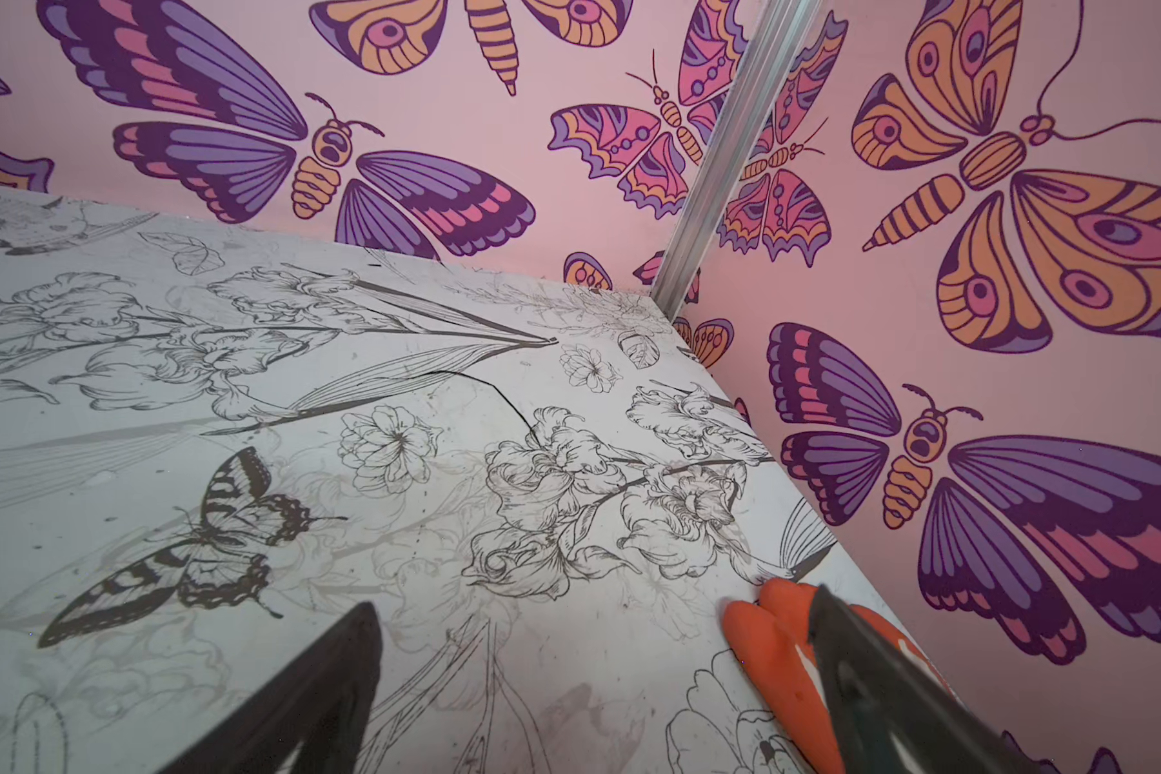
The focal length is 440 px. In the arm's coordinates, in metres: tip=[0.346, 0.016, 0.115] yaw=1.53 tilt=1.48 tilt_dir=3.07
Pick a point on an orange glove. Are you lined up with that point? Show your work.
Orange glove: pixel (771, 656)
Spot straight below the gripper: below the picture
Gap right in the picture ≈ 0.119 m
Gap up in the picture ≈ 0.056 m
Picture right, in the arm's axes = (cos(yaw), sin(yaw)) = (cos(1.53), sin(1.53)) = (0.041, 0.999)
Picture up, in the arm's axes = (-sin(yaw), cos(yaw)) = (-0.999, 0.041)
Move = gap right × picture right + gap up × picture up = 0.119 × (0.041, 0.999) + 0.056 × (-0.999, 0.041) = (-0.051, 0.121) m
Target = tip + move = (0.346, 0.016) + (-0.051, 0.121) = (0.295, 0.137) m
Length of the move = √((-0.051)² + 0.121²) = 0.131 m
Lined up (within 0.02 m)? 0.131 ≥ 0.02, so no
